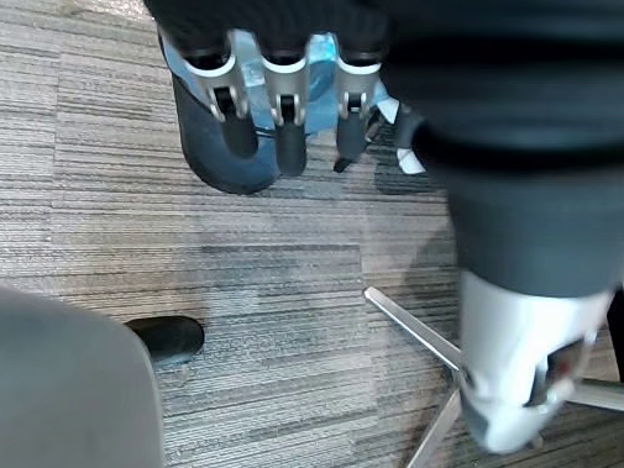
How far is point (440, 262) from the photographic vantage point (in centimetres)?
72.4

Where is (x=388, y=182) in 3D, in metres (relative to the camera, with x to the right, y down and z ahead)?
(0.150, -0.101, 0.721)

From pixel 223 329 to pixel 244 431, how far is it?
148 mm

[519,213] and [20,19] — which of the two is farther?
[20,19]

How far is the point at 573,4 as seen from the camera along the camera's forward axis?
0.040 m

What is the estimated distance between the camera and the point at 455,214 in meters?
0.062

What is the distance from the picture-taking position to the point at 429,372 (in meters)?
0.668

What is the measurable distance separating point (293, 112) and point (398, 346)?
23.37 inches

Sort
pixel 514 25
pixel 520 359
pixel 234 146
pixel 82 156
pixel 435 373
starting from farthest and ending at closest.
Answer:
1. pixel 435 373
2. pixel 82 156
3. pixel 234 146
4. pixel 520 359
5. pixel 514 25

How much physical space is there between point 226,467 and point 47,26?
679 millimetres

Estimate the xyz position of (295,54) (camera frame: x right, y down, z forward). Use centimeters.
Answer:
(-0.5, -5.4, 11.3)

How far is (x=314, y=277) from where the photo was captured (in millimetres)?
629

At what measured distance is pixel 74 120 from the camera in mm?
549

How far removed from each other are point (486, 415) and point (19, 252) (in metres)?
0.584

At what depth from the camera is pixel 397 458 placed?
617 millimetres

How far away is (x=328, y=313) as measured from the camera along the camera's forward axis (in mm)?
626

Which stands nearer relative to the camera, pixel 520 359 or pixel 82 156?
pixel 520 359

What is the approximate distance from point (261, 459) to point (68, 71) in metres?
0.625

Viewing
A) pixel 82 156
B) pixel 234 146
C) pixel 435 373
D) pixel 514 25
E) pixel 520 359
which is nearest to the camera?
pixel 514 25

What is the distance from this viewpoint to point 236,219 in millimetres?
601

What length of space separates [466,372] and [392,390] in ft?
2.027

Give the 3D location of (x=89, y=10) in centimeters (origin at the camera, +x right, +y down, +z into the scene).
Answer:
(-33.6, -33.9, 58.7)

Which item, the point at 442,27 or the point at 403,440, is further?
the point at 403,440
